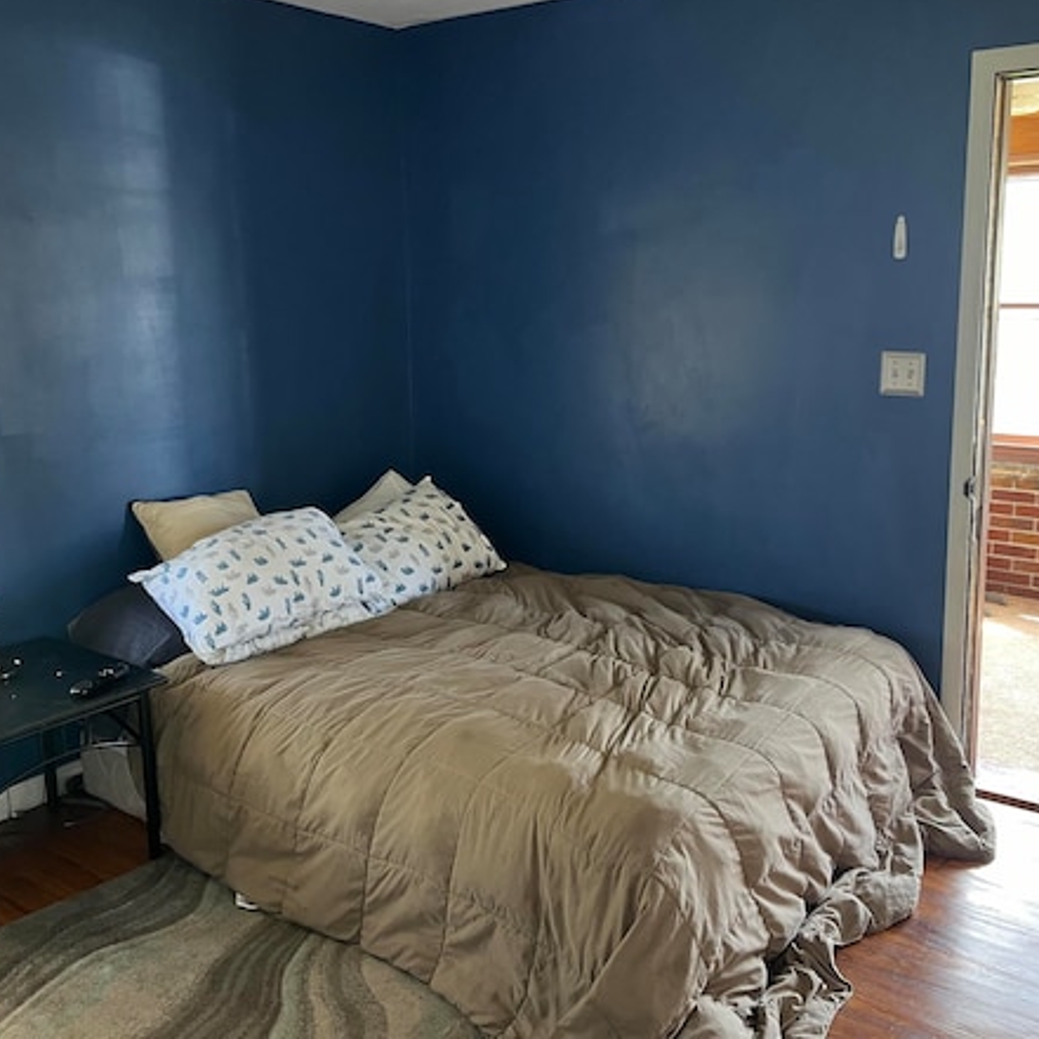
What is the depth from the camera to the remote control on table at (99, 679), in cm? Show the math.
Opposite edges: (71, 697), (129, 665)
Physical size parallel to the image plane ≈ 16.1 cm
Size in pixels = √((129 - 71)² + (697 - 665)²) = 66 px
Focal length ≈ 1120 px
Distance from the camera = focal length · physical size / size in pixels = 1120 · 16.1 / 66 = 273.2 cm
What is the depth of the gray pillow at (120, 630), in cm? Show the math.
Opposite edges: (100, 597), (160, 667)
Physical size parallel to the image plane ≈ 25.3 cm
Size in pixels = √((160 - 100)² + (667 - 597)²) = 92 px
Distance from the camera = focal length · physical size / size in pixels = 1120 · 25.3 / 92 = 308.0 cm
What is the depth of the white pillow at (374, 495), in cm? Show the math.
Opposite edges: (340, 526), (400, 473)
Physical size parallel to the image plane ≈ 27.9 cm
Size in pixels = √((400 - 340)² + (526 - 473)²) = 80 px
Distance from the camera = focal length · physical size / size in pixels = 1120 · 27.9 / 80 = 390.6 cm
